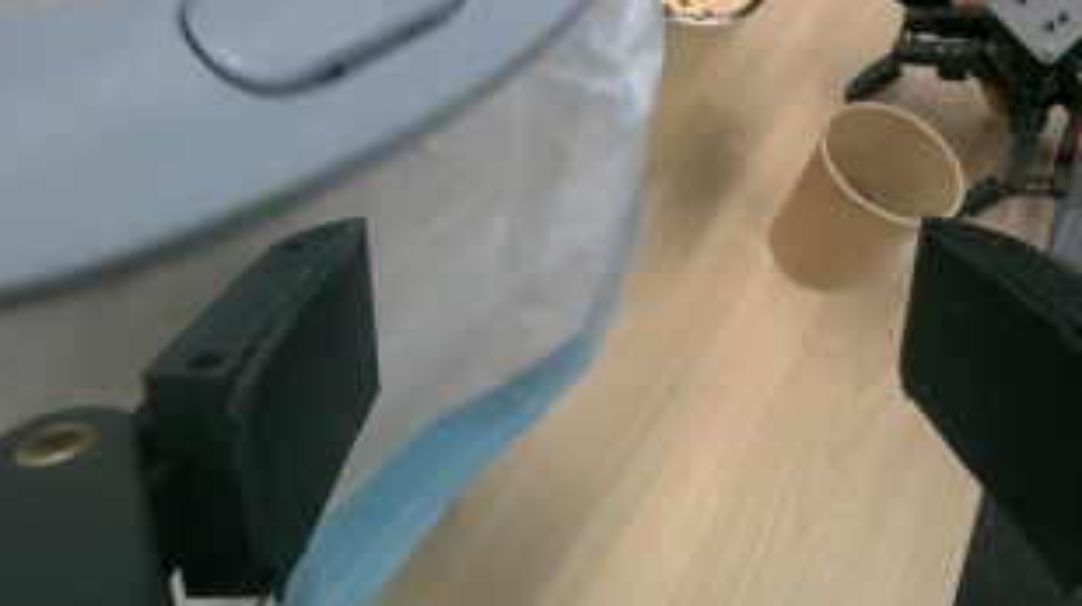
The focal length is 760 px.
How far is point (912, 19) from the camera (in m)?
0.476
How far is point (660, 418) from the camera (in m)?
0.349
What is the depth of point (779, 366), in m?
0.378
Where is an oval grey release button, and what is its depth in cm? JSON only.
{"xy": [288, 19], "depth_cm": 10.4}
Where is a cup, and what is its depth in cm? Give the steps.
Pixel: (880, 180)
Endpoints: (770, 245), (936, 134)
Size in the image = √((936 − 770)² + (245 − 134)²) = 200 px
Actual size ≈ 9.9 cm
Depth = focal length × actual size ÷ size in the image = 760 × 9.9 ÷ 200 = 37.6 cm
